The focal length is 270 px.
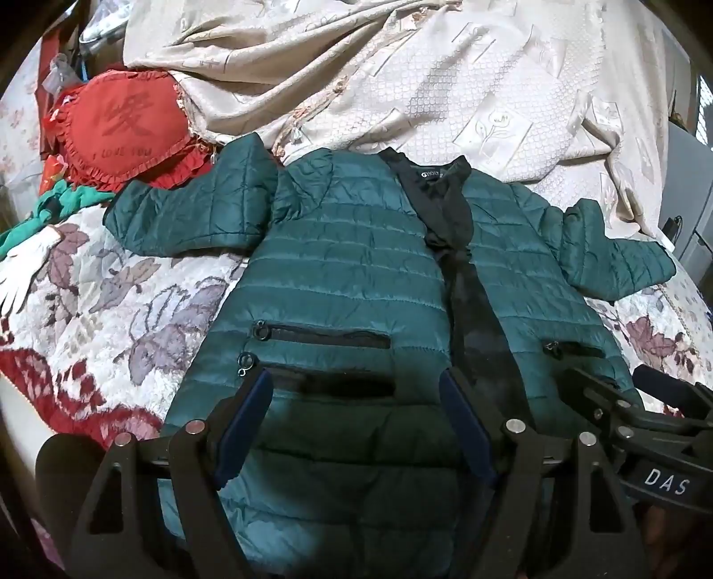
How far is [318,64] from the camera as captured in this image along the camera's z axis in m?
0.375

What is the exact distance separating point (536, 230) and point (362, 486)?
1.404 ft

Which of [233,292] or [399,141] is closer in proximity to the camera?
[233,292]

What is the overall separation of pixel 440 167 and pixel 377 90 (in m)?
0.188

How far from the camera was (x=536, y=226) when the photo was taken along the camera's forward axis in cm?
36.6

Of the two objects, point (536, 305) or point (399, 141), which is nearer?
point (536, 305)

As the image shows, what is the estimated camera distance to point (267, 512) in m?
0.124

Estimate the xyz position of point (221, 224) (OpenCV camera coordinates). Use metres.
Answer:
(-0.161, -0.089, 0.290)

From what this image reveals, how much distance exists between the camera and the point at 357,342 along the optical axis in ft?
0.705

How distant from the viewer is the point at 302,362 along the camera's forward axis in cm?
19.9

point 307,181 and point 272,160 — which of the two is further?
point 307,181

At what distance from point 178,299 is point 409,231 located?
308 millimetres

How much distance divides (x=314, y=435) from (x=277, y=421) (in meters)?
0.027

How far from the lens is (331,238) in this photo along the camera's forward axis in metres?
0.325

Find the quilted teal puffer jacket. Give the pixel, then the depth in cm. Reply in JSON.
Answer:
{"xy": [352, 267], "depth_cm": 28.2}

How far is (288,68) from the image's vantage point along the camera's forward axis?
388 mm

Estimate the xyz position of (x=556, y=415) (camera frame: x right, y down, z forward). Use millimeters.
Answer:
(167, 97, 169)

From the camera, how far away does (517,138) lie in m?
0.419

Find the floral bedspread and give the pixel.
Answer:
[111,320]
